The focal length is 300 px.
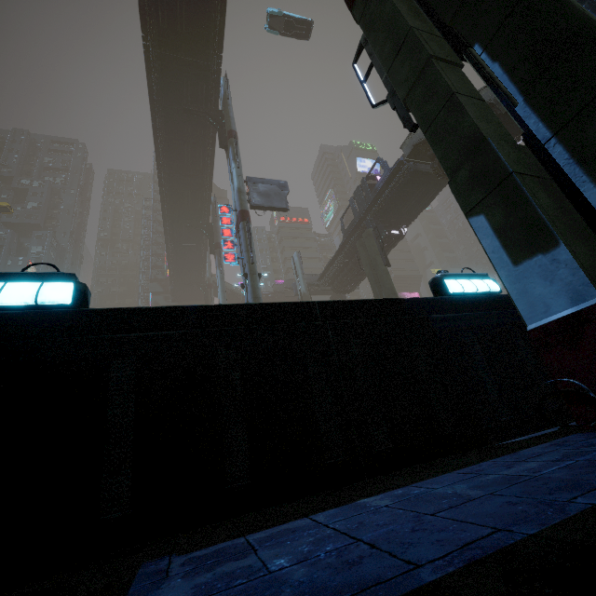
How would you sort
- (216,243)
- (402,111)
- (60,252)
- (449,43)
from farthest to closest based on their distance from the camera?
1. (60,252)
2. (216,243)
3. (402,111)
4. (449,43)

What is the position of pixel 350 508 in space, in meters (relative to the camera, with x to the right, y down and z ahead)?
(0.35, 1.39, 1.96)

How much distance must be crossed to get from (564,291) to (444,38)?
491 centimetres

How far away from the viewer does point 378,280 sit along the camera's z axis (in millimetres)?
24266

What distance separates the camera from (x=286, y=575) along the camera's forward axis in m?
1.16

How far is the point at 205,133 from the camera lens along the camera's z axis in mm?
29438

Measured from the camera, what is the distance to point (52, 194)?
210ft

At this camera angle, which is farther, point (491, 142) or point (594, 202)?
point (491, 142)

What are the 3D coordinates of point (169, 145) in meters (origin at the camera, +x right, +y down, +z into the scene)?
(-12.82, -15.25, 29.84)

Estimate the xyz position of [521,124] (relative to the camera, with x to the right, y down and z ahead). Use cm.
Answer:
(303, -235, 403)

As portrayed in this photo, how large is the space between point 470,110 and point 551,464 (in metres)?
4.57

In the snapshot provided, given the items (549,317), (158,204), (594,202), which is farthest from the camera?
(158,204)

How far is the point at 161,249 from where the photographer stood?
6012cm

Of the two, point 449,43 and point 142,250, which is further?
point 142,250

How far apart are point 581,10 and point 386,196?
76.0 feet

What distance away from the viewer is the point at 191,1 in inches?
820

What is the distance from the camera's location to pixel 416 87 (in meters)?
5.18

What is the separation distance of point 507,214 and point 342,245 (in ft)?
91.9

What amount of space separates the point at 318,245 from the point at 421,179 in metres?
52.4

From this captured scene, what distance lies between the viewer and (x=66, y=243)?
197 feet

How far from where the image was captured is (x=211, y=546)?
70.1 inches

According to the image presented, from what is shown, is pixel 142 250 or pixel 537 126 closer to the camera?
pixel 537 126

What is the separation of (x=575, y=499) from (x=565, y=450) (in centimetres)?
140
